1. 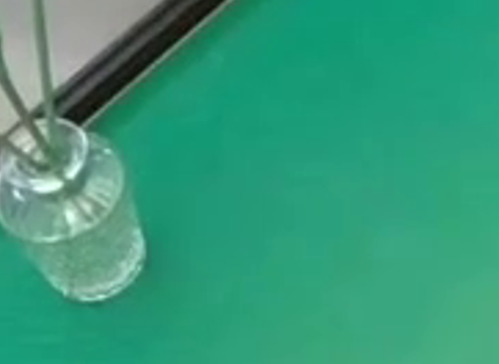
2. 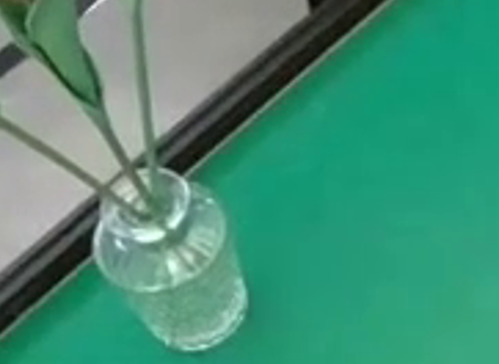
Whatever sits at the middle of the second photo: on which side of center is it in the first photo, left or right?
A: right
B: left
B
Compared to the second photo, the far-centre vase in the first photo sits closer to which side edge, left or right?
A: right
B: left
B
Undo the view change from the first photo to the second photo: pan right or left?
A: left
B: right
B
